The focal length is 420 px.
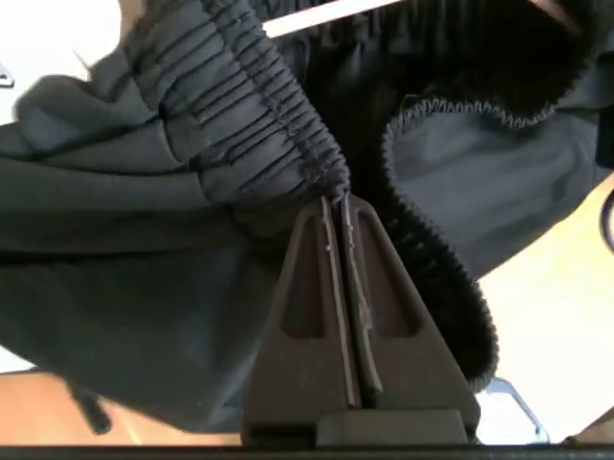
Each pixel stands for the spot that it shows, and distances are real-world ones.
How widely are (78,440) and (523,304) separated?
1.28m

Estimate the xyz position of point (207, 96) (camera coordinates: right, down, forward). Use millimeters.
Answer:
(-31, -42, 131)

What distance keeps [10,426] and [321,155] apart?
4.580 ft

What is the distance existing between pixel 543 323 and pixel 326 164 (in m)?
1.29

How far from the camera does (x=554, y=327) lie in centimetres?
119.3

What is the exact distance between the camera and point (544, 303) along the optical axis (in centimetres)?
121.2

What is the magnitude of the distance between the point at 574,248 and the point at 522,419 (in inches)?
24.41

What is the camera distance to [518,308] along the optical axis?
3.966ft

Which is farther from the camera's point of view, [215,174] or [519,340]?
[519,340]

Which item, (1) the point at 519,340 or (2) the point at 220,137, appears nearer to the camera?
(2) the point at 220,137

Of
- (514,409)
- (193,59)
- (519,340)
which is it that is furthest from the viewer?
(519,340)

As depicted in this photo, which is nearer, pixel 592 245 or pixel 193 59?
pixel 193 59

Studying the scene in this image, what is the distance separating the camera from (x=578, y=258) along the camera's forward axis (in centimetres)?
125.1

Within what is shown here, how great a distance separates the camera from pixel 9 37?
1.368ft

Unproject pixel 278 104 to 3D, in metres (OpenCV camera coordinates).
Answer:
(-0.009, -0.041, 0.134)

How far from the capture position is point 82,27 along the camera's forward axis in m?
0.51

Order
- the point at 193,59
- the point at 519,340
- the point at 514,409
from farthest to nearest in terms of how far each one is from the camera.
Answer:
the point at 519,340 → the point at 514,409 → the point at 193,59

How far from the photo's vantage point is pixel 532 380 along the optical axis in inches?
45.41

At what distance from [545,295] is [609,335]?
0.20 meters

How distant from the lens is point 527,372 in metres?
1.16

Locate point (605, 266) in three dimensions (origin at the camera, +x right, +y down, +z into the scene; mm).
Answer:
(896, 109, 1242)

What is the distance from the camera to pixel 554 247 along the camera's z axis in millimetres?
1262

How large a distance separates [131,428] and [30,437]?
25.1 centimetres
